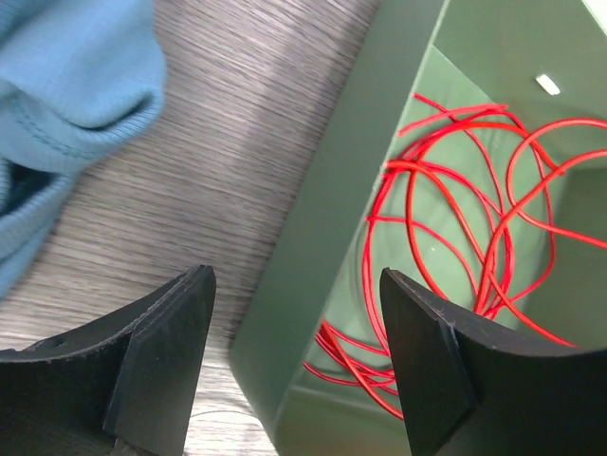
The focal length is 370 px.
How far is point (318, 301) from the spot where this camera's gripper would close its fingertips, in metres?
0.034

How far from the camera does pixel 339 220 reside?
4.94 inches

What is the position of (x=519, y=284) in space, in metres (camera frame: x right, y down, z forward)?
(0.139, 0.035, 0.239)

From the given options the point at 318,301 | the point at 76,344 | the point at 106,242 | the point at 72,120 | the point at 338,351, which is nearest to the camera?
the point at 76,344

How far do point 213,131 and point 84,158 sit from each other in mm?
56

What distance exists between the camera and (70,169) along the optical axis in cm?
10.9

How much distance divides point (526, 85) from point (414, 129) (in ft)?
0.205

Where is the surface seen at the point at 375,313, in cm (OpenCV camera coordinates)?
(3.6, 4.2, 18.8)

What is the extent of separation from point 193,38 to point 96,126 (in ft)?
0.223

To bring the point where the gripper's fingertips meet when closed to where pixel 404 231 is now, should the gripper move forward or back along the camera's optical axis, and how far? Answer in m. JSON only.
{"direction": "forward", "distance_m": 0.048}

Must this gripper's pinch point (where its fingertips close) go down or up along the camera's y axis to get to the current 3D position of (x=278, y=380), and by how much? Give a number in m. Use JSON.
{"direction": "down", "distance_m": 0.029}

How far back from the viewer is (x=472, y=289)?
0.734 ft

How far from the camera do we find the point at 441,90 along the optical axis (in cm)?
20.0

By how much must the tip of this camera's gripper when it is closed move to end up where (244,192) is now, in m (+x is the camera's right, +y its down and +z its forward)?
(-0.022, -0.034, 0.009)

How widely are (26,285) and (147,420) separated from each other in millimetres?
77

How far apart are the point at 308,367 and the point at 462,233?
0.118 m

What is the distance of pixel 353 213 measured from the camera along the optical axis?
120mm

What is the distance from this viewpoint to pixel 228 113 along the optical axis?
0.153 m

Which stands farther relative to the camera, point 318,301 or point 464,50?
point 464,50

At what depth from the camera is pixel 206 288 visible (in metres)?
0.136

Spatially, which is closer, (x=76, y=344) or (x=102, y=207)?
(x=76, y=344)

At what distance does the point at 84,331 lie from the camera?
0.267ft

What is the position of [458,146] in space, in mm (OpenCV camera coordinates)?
(87, -47, 210)

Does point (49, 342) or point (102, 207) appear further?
point (102, 207)

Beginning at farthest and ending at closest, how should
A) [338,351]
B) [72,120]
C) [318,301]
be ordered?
[338,351]
[318,301]
[72,120]

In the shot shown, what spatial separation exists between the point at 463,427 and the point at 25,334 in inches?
5.50

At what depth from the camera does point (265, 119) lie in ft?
0.525
